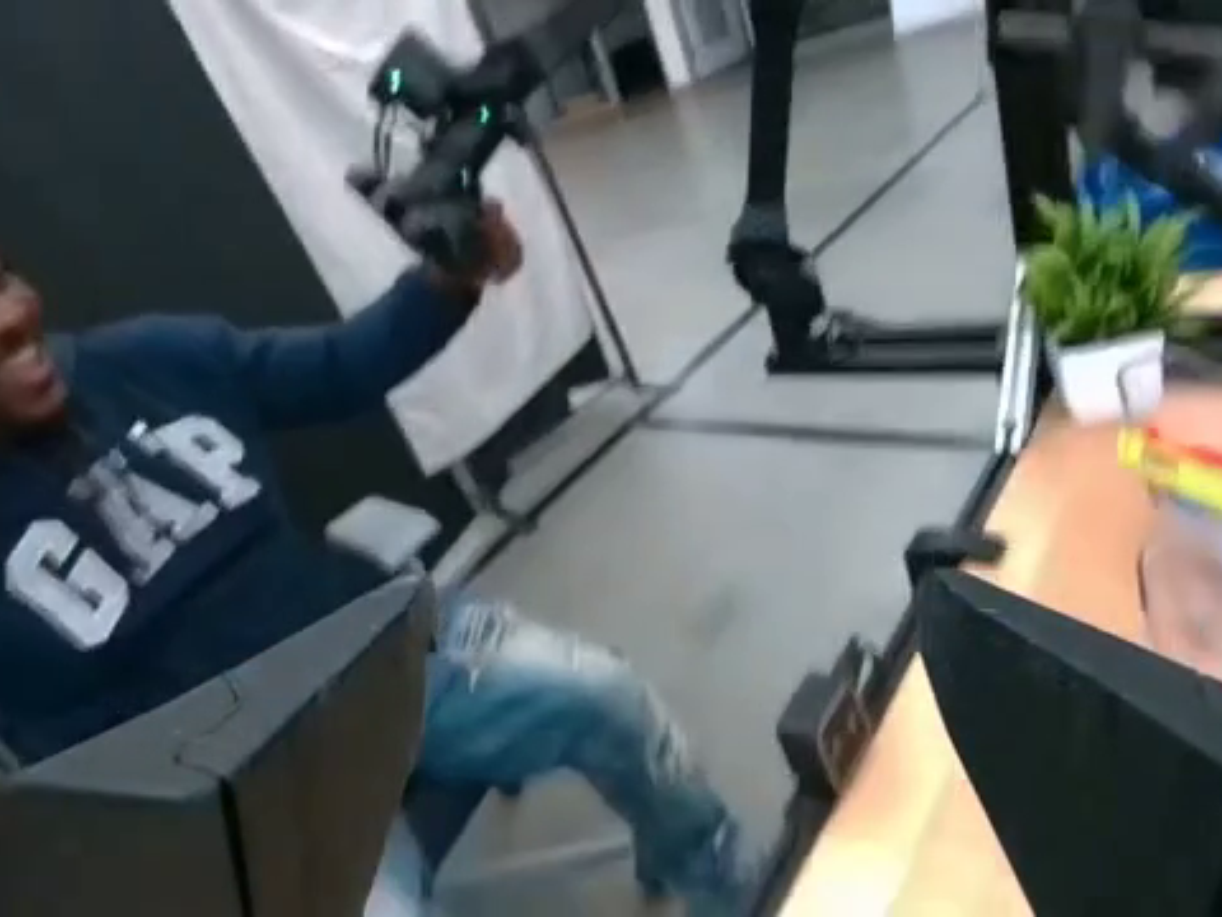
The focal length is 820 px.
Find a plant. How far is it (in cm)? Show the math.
Position in the image: (1106, 291)
Endpoints: (1109, 210), (1109, 340)
Apparent span = 340 − 210 = 130 px
True span ≈ 8.8 cm
Distance = focal length × true span ÷ apparent span = 820 × 8.8 ÷ 130 = 55.5 cm
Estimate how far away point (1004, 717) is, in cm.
8.7
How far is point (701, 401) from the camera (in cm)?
276.0
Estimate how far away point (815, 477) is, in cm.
216.1
